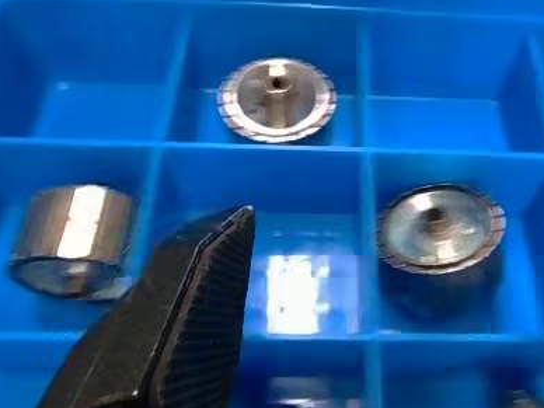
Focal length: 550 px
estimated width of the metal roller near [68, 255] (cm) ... 2.5
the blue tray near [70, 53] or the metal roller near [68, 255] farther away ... blue tray
